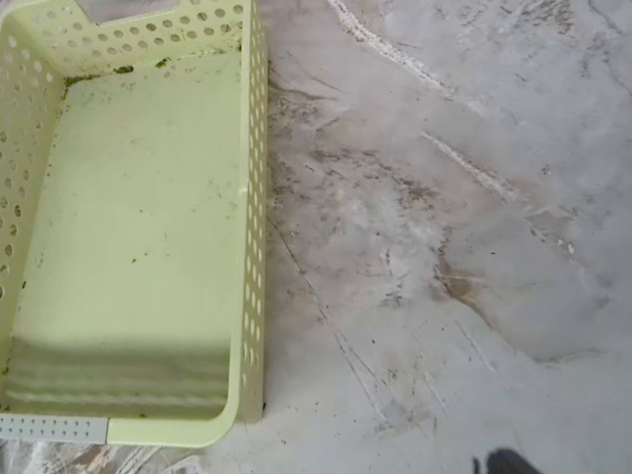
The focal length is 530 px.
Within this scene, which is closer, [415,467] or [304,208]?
[415,467]

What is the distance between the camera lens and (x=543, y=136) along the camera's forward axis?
355 millimetres

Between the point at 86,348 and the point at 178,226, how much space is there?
9.9 cm

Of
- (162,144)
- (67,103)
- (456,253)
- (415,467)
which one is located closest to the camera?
(415,467)

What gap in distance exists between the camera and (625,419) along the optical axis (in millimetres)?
301

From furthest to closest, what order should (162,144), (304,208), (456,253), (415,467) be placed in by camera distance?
(162,144) > (304,208) > (456,253) > (415,467)

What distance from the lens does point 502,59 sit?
376mm

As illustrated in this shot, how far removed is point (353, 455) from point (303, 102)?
0.724 ft

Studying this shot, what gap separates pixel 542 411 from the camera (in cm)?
30.7

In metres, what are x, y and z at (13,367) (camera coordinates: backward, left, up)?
(-0.354, 0.214, -0.087)

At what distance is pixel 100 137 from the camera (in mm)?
408

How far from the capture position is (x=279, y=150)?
0.38 m

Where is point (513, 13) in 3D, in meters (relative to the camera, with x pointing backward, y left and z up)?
(-0.387, -0.134, 0.147)

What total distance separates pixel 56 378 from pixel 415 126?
290 millimetres

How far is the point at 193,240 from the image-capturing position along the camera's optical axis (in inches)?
14.35

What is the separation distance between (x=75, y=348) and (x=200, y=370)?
0.306 ft

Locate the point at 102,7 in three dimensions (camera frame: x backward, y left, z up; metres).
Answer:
(-0.372, 0.165, 0.165)

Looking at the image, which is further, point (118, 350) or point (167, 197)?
point (167, 197)

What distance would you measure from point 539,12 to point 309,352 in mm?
266

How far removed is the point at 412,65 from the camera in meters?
0.39

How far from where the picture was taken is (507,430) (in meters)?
0.31

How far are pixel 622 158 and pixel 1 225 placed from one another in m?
0.41

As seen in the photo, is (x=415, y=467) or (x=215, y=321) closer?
(x=415, y=467)
